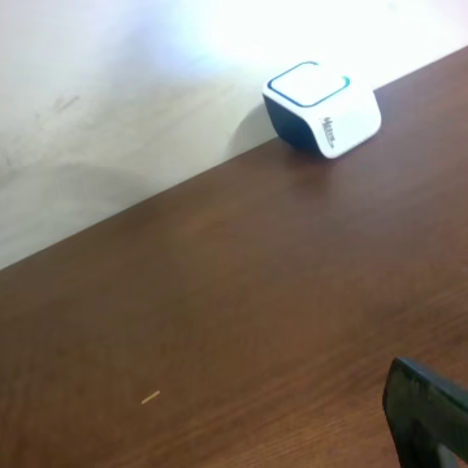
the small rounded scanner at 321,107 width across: 11 cm
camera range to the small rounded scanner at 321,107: 47 cm
